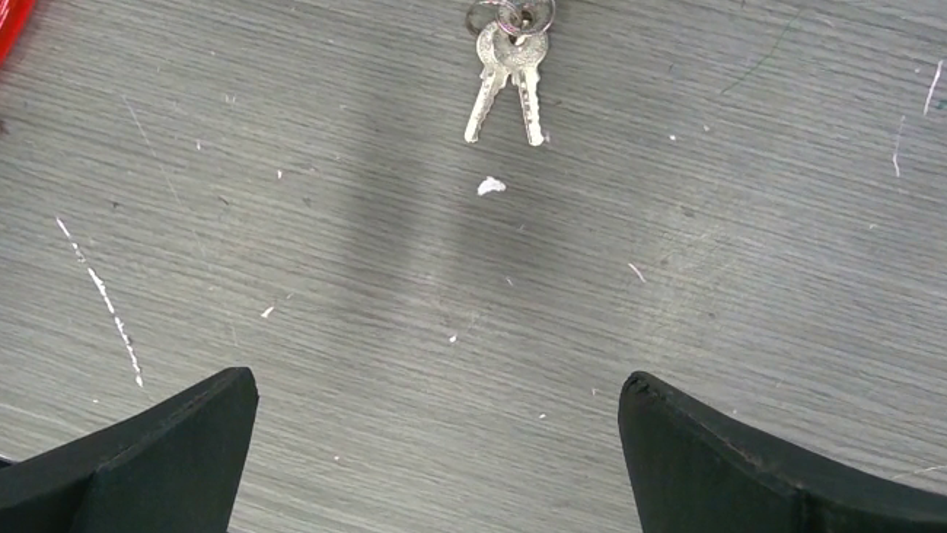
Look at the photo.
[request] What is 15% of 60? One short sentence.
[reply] 15% of 60 is 9.
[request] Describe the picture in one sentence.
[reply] Two silver keys on a ring lie on a scratched grey wood-grain surface, with two dark gripper fingers at the bottom and part of something red at the top left.
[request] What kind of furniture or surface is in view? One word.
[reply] Tabletop
[request] Can you see if the key @ (520, 56) is left of the fingertips?
[reply] No.
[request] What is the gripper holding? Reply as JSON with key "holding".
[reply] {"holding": null}
[request] distance from camera to the key @ (520, 56) (inches)? Tell me briefly.
[reply] The key @ (520, 56) sits 8.8 inches from the camera.
